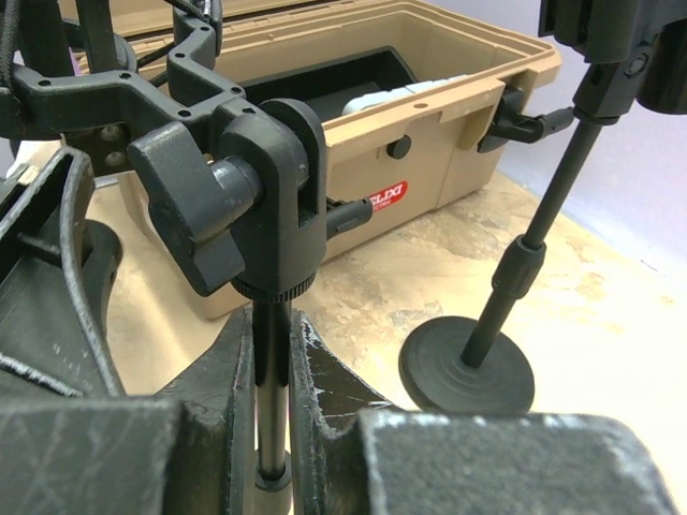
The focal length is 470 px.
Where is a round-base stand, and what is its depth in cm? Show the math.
Pixel: (450, 386)
Endpoints: (399, 365), (529, 365)
Size in the image = 529 − 399 = 130 px
True size ≈ 10.7 cm
Depth = focal length × true size / size in the image = 470 × 10.7 / 130 = 38.7 cm
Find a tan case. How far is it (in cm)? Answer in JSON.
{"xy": [286, 40], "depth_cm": 52.7}
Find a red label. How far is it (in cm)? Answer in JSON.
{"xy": [390, 195], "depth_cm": 47.3}
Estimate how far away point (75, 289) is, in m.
0.160
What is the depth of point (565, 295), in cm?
46.8
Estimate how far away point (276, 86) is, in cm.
54.0
